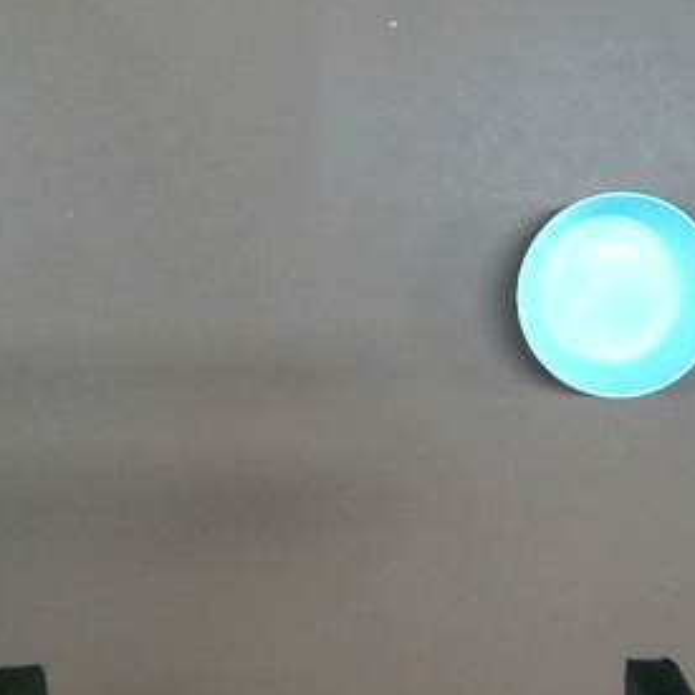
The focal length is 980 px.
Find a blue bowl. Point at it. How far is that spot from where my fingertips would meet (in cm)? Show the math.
Where the fingertips would meet: pixel (338, 678), depth ~ 16.4 cm
Blue bowl: pixel (617, 294), depth ~ 61.0 cm
Ahead = object depth - fingertip depth = 61.0 - 16.4 = 44.6 cm
Right of the fingertips ~ 14.5 cm
Down from the fingertips ~ -7.7 cm
Distance = sqrt(ahead**2 + right**2 + down**2) = sqrt(44.6**2 + 14.5**2 + (-7.7)**2) = 47.5 cm
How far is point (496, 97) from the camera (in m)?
0.60
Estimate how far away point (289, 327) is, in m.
0.62
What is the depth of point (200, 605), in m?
0.64
